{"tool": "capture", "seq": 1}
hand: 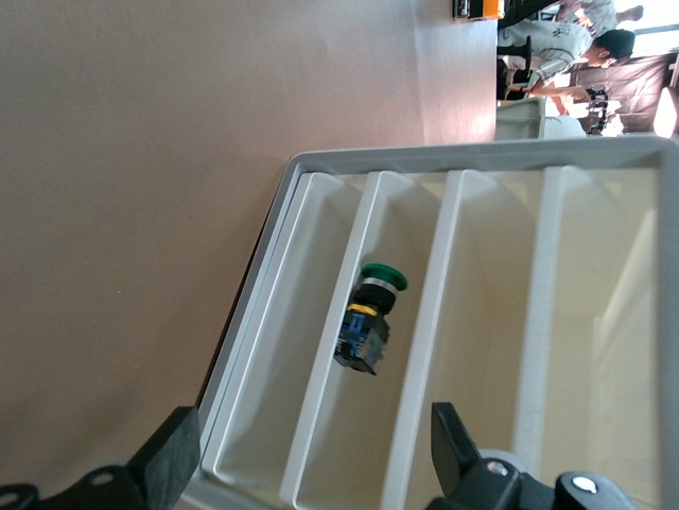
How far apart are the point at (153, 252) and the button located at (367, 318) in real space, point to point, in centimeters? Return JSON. {"answer_cm": 15}
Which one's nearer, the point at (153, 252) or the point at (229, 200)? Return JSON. {"answer": "point at (153, 252)"}
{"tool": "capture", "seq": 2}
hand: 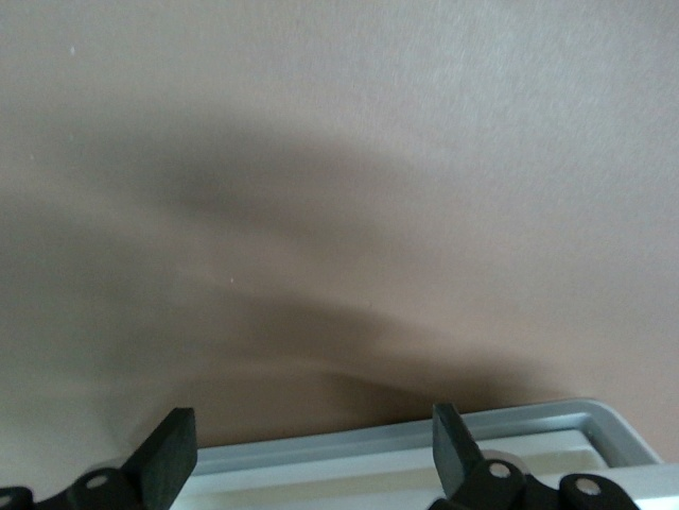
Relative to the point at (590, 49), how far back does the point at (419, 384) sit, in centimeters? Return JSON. {"answer_cm": 6}
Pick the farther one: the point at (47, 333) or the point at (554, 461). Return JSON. {"answer": "point at (47, 333)"}
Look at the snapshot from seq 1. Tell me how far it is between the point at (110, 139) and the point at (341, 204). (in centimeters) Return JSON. {"answer_cm": 19}
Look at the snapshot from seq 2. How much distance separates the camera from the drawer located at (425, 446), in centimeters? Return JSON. {"answer_cm": 20}
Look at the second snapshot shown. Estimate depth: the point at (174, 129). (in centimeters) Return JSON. {"answer_cm": 18}
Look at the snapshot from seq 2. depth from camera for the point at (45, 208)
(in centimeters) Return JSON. {"answer_cm": 19}
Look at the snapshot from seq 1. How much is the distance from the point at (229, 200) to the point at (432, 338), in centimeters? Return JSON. {"answer_cm": 18}
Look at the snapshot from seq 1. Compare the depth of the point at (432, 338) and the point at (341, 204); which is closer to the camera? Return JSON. {"answer": "point at (432, 338)"}
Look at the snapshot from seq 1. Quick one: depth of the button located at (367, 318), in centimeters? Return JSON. {"answer_cm": 29}
